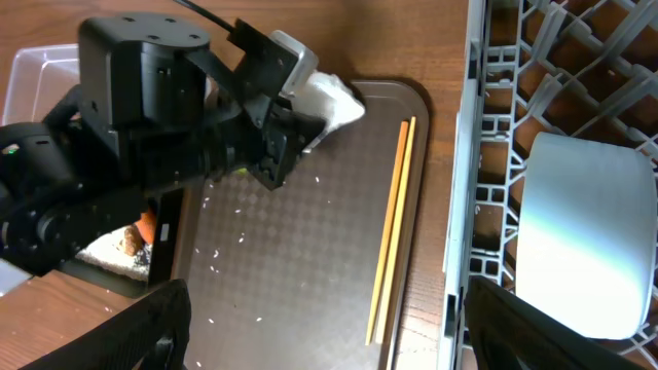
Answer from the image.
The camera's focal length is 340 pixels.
### Tool frame: the white tissue at pixel (x=323, y=99)'s up/down offset from the tool axis? (Unit: millimetres)
Approximately 3 millimetres up.

